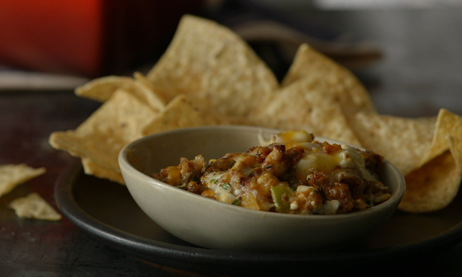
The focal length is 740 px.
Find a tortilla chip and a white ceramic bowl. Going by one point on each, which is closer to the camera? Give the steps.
Tortilla chip: at (212, 69), depth ~ 48.3 cm
White ceramic bowl: at (234, 218), depth ~ 28.5 cm
Comparison: 28.5 < 48.3
Closer to the camera: white ceramic bowl
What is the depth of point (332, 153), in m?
0.309
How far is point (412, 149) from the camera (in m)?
0.396
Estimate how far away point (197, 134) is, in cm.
37.7
